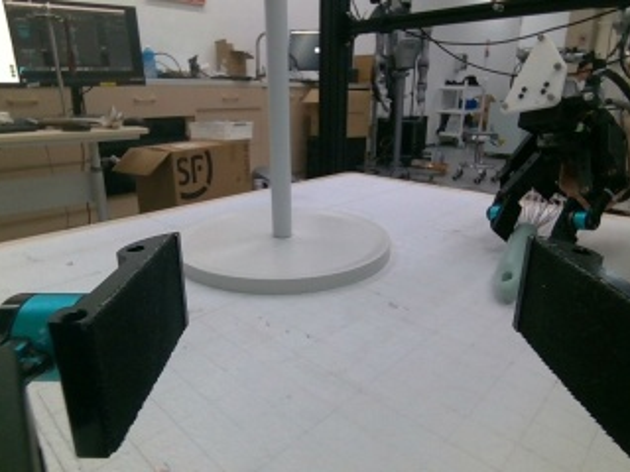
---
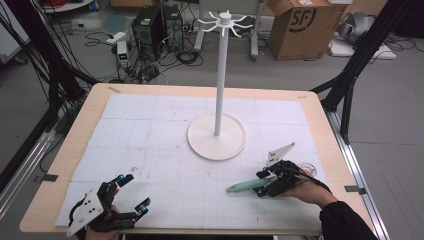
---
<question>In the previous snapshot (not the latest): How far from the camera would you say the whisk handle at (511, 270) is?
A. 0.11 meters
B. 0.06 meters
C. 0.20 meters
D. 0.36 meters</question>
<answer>D. 0.36 meters</answer>
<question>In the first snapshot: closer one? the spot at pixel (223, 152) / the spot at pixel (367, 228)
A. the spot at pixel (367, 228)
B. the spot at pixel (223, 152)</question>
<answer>A. the spot at pixel (367, 228)</answer>
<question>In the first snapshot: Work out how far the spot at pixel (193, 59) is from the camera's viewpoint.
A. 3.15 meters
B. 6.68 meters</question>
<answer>A. 3.15 meters</answer>
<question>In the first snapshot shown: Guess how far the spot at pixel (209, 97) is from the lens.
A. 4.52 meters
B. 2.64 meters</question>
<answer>B. 2.64 meters</answer>
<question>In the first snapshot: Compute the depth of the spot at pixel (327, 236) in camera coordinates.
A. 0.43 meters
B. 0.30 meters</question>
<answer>A. 0.43 meters</answer>
